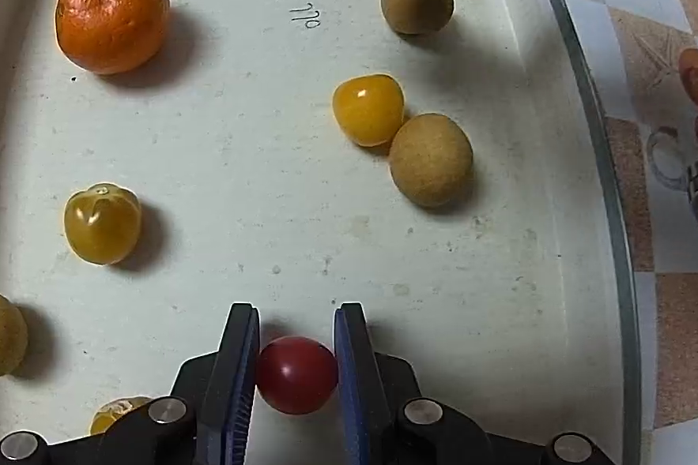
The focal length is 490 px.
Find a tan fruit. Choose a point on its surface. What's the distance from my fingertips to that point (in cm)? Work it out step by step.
Where the fingertips would meet: pixel (296, 319), depth ≈ 13.1 cm
Tan fruit: pixel (431, 154), depth ≈ 13.0 cm
Forward = object depth - fingertip depth = 13.0 - 13.1 = -0.1 cm
Right of the fingertips ≈ 3.7 cm
Down from the fingertips ≈ -4.5 cm
Straight-line distance = √(forward² + right² + down²) = √((-0.1)² + 3.7² + (-4.5)²) = 5.8 cm
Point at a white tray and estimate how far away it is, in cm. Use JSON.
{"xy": [496, 293], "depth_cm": 14.3}
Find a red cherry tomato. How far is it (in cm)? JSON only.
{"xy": [294, 368], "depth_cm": 10.7}
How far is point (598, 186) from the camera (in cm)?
12.7
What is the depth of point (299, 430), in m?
0.13
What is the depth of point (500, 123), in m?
0.16
